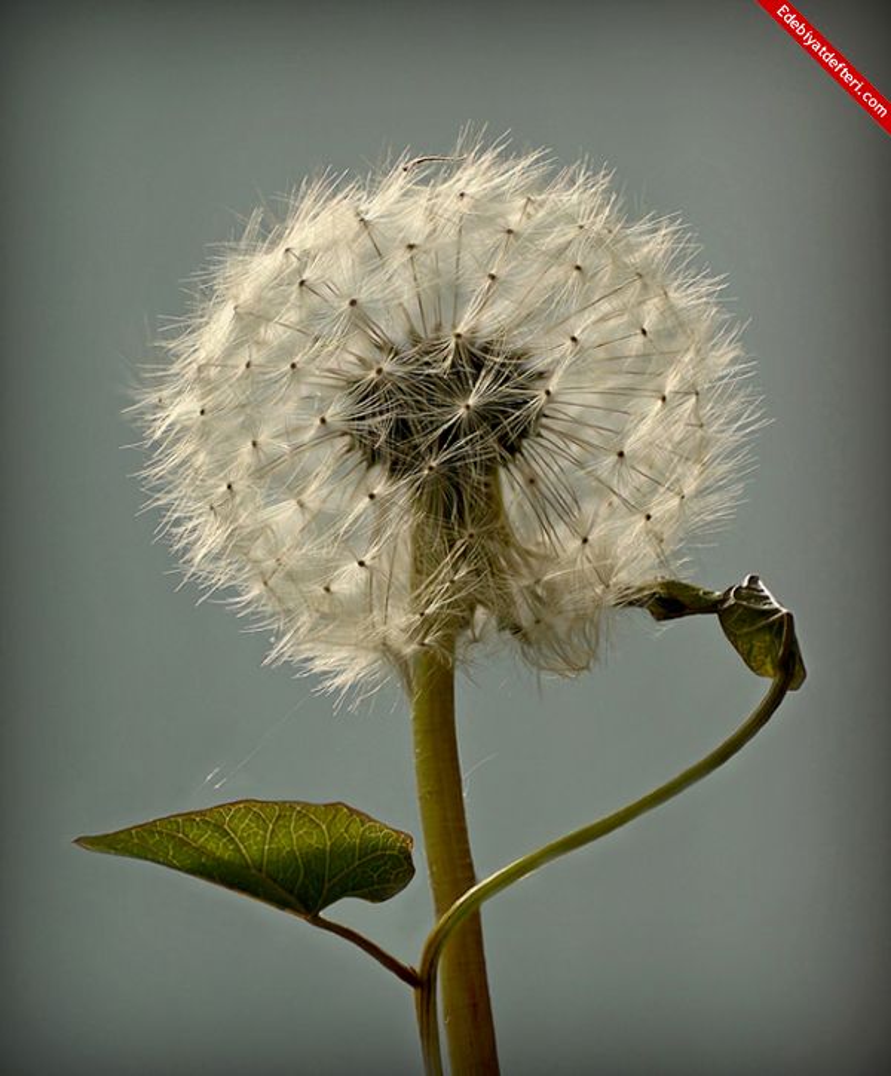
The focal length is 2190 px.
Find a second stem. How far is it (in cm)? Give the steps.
Position in the image: (452, 867)
Opposite edges: (425, 653), (475, 1075)
Span in the image = sqrt((475 - 425)^2 + (1075 - 653)^2) = 425 px
Real span: about 3.3 cm
Distance = focal length * real span / span in the image = 2190 * 3.3 / 425 = 17.0 cm
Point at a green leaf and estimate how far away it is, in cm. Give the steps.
Position in the image: (276, 851)
Opposite edges: (77, 839), (413, 865)
Span in the image = sqrt((413 - 77)^2 + (865 - 839)^2) = 337 px
Real span: about 2.5 cm
Distance = focal length * real span / span in the image = 2190 * 2.5 / 337 = 16.2 cm
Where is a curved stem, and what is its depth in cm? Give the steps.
Position in the image: (585, 839)
Opposite edges: (416, 999), (795, 665)
Span in the image = sqrt((795 - 416)^2 + (999 - 665)^2) = 505 px
Real span: about 3.7 cm
Distance = focal length * real span / span in the image = 2190 * 3.7 / 505 = 16.0 cm
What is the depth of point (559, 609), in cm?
17.1
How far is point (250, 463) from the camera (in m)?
0.179
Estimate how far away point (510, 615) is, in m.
0.171
